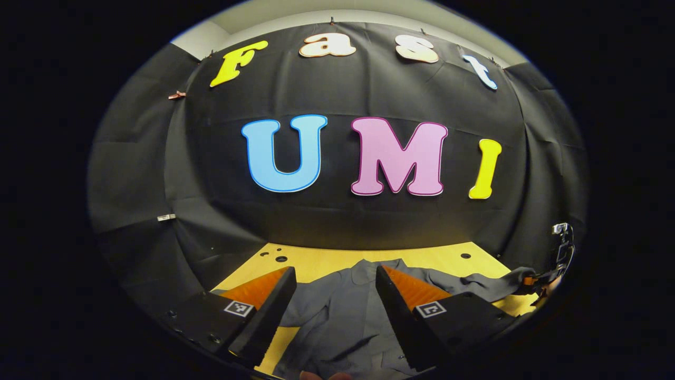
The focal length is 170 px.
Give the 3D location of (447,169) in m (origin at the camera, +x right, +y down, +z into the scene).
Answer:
(0.427, -0.112, 0.547)

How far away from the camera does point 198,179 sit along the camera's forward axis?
59.9cm

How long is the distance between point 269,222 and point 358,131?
571mm

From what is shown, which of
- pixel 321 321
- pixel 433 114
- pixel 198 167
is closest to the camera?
pixel 321 321

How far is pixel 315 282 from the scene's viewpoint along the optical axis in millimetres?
495

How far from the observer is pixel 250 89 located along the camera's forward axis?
0.488 m

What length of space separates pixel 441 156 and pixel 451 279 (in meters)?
0.501

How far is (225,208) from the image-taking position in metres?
0.660

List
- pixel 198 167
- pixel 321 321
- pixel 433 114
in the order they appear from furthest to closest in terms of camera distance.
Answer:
pixel 198 167 → pixel 433 114 → pixel 321 321

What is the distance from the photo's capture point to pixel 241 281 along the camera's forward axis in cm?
45.8

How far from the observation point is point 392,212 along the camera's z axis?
637 millimetres

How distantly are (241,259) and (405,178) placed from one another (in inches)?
32.72

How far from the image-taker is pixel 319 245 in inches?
29.66

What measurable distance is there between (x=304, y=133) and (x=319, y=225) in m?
0.421

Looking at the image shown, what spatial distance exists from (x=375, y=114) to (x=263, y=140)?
1.376 ft

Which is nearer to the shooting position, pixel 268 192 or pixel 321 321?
pixel 321 321

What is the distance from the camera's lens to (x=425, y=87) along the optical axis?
458mm

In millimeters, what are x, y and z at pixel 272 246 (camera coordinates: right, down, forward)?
(-320, 286, 751)

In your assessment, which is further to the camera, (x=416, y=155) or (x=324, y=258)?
(x=324, y=258)

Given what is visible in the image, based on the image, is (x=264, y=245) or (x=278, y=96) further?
(x=264, y=245)

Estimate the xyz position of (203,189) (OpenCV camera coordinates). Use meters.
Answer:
(-0.634, -0.030, 0.618)

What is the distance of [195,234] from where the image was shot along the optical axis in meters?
0.560

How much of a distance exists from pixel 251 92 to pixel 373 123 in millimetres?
506
